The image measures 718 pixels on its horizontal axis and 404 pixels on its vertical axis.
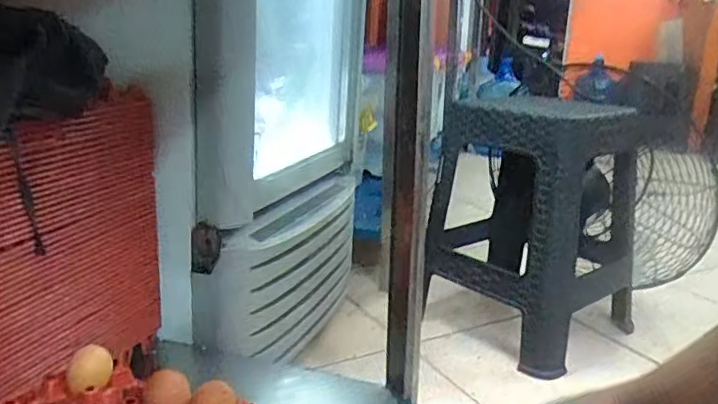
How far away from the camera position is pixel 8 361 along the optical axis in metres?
0.648

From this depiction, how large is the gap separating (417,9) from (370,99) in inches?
10.75

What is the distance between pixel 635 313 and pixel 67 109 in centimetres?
120.9

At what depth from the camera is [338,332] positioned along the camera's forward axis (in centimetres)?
124.9

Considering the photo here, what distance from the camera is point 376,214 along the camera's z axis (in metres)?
1.617

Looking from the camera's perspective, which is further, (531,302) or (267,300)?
(531,302)

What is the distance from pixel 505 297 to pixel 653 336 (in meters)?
0.451

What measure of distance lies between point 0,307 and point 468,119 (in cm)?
85.5

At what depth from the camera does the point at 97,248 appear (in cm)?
72.1

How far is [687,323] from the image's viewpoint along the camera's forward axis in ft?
4.651

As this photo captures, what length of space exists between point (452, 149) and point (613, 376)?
607mm

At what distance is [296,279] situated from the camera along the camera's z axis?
1045mm

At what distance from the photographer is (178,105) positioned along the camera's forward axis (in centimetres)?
93.6

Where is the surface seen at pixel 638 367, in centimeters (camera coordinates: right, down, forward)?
(60.9, 36.1, 133.4)

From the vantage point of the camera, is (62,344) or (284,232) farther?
(284,232)

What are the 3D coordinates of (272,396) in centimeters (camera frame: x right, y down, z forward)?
(-10.5, 23.7, 74.4)

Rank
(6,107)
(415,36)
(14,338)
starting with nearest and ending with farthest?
(6,107)
(14,338)
(415,36)

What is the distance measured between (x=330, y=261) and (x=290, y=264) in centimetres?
19.1

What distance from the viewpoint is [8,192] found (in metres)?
0.580

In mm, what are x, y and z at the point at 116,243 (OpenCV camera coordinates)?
(-296, 51, 747)

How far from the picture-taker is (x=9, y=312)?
0.641m

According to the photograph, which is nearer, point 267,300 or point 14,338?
point 14,338

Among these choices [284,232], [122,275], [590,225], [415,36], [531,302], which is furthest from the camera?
[415,36]
